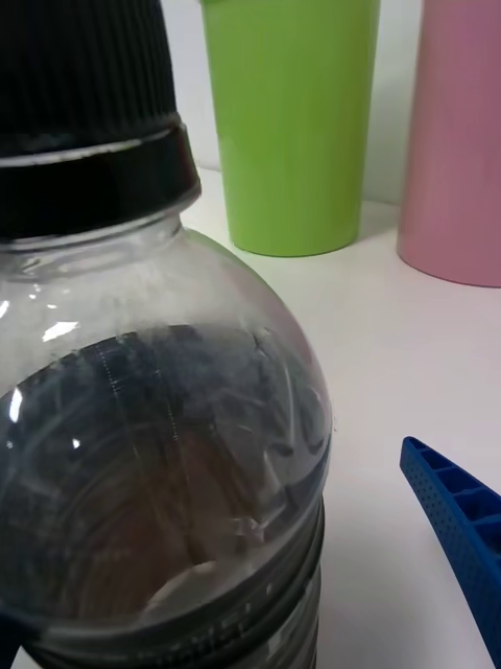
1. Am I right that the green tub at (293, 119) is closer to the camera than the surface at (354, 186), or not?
Yes.
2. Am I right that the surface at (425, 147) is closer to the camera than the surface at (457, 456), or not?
No.
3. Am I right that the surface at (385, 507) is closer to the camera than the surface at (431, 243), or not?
Yes.
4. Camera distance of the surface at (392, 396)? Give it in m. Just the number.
0.245
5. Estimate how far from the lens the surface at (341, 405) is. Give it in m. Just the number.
0.242
